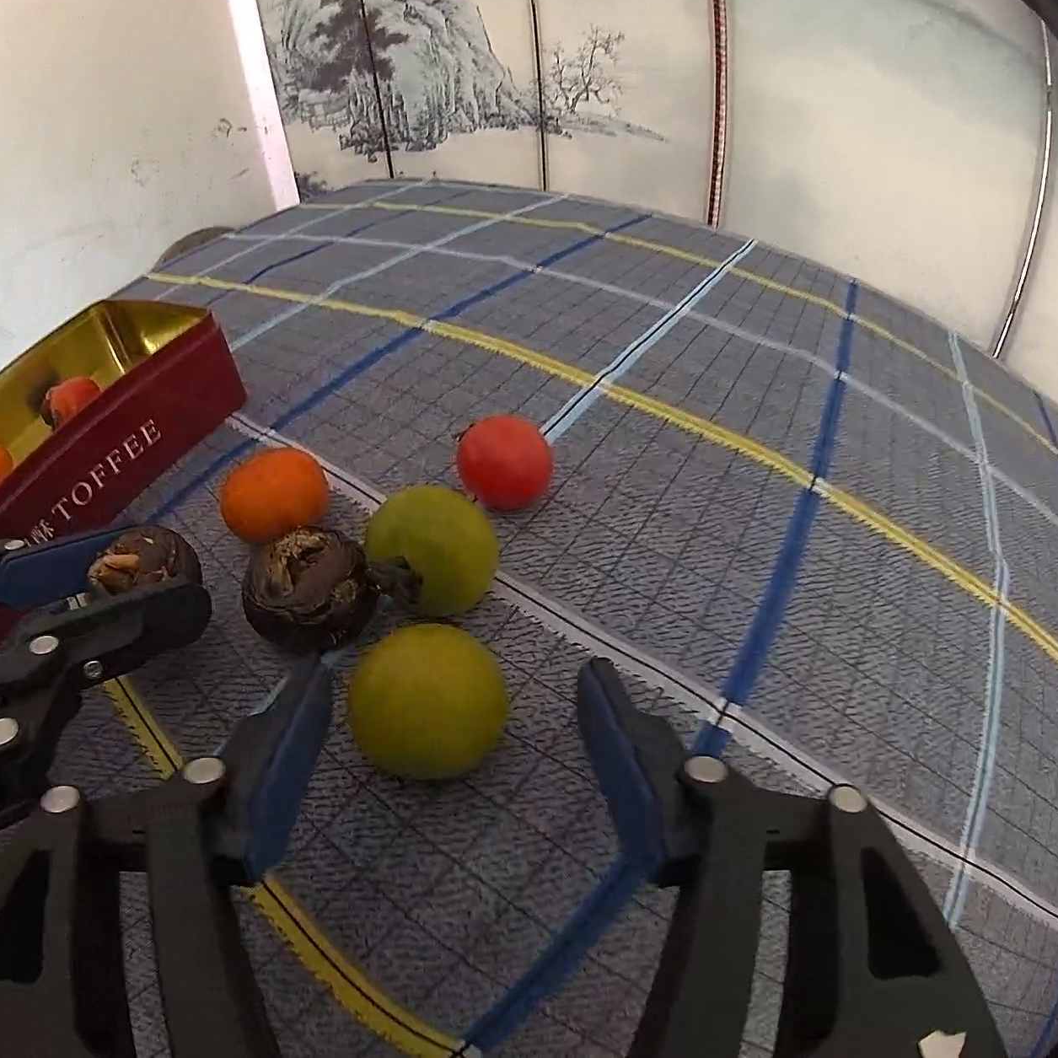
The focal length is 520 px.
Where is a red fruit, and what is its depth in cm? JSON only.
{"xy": [505, 462], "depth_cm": 16.0}
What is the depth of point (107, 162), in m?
0.998
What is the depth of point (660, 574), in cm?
15.3
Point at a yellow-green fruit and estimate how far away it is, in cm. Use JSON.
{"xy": [425, 694], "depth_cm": 10.3}
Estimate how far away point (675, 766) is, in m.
0.077
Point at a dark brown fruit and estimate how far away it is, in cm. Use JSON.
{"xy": [149, 553], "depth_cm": 12.6}
